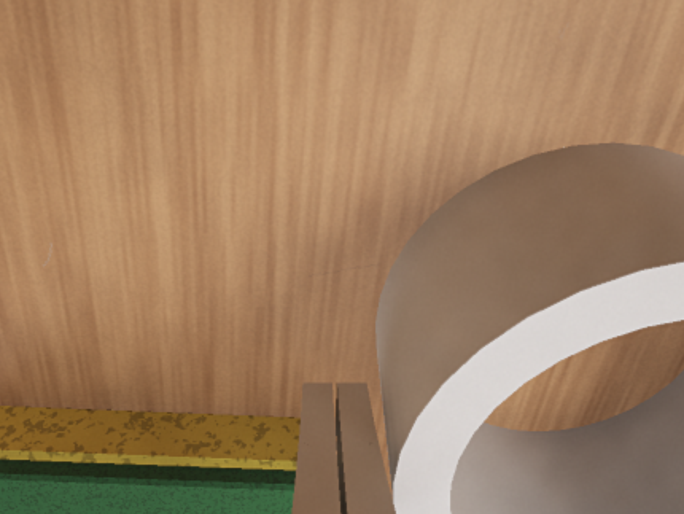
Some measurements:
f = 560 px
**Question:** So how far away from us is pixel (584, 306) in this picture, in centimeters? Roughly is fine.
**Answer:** It's about 8 centimetres away.

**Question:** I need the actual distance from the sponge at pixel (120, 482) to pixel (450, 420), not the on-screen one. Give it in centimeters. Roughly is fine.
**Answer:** 9 centimetres

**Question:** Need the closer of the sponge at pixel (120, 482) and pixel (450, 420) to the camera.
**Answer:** Should be pixel (450, 420).

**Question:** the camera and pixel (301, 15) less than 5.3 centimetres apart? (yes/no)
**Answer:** no

